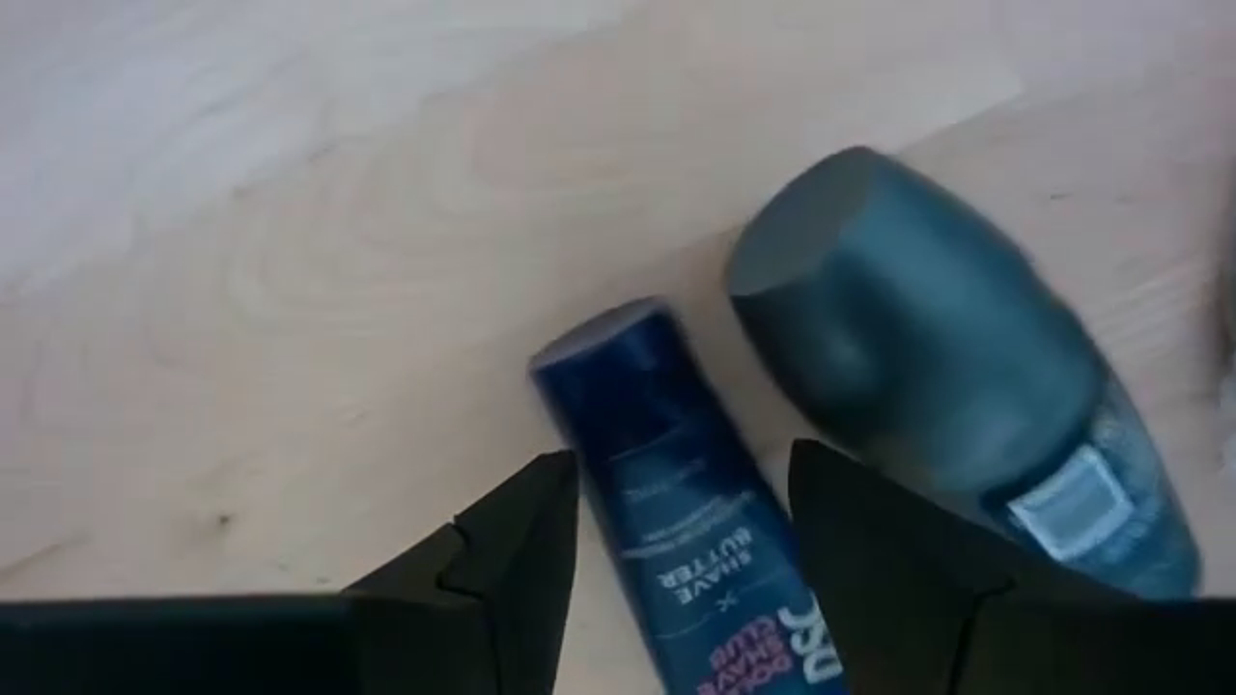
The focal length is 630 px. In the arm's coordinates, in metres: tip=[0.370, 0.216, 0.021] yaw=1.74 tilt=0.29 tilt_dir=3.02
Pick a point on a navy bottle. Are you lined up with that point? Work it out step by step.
Navy bottle: pixel (667, 491)
Going straight down, the gripper lands at: (680, 461)
Error right in the picture ≈ -0.002 m
Error up in the picture ≈ -0.005 m
Picture right, in the arm's axes = (cos(yaw), sin(yaw)) = (cos(1.74), sin(1.74)) = (-0.168, 0.986)
Picture up, in the arm's axes = (-sin(yaw), cos(yaw)) = (-0.986, -0.168)
Move = error right × picture right + error up × picture up = -0.002 × (-0.168, 0.986) + (-0.005) × (-0.986, -0.168) = (0.005, -0.001) m
New position = tip + move = (0.370, 0.216) + (0.005, -0.001) = (0.375, 0.215) m
Distance to move = √(0.005² + (-0.001)²) = 0.005 m
Lined up (within 0.02 m)? 0.005 < 0.02, so yes
